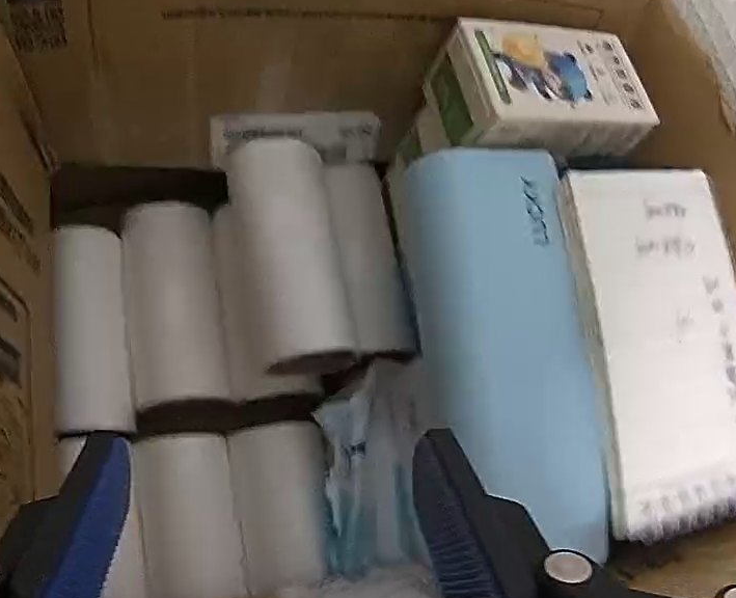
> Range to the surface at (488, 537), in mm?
90 mm.
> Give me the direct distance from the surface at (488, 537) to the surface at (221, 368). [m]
0.208 m.
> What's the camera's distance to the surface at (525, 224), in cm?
22.3 cm.
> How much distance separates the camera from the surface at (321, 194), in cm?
27.7 cm.
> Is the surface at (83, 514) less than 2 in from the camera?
No.
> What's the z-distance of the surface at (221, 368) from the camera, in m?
0.280 m.
